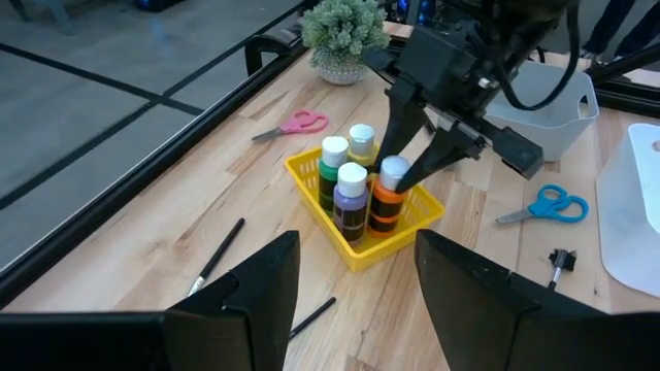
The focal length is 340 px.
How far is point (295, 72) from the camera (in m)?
0.642
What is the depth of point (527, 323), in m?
0.056
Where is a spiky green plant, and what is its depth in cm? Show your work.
Pixel: (342, 24)
Opposite edges: (302, 35), (381, 28)
Apparent span = sqrt((381 - 302)**2 + (35 - 28)**2) = 79 px
Physical span ~ 13.0 cm
Distance from the camera = focal length * physical span / apparent span = 340 * 13.0 / 79 = 55.9 cm
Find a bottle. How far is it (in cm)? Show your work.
Pixel: (352, 192)
Opposite edges: (335, 202), (367, 204)
Apparent span = sqrt((367 - 335)**2 + (204 - 202)**2) = 32 px
Physical span ~ 3.1 cm
Distance from the camera = focal length * physical span / apparent span = 340 * 3.1 / 32 = 32.9 cm
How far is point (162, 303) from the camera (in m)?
0.325
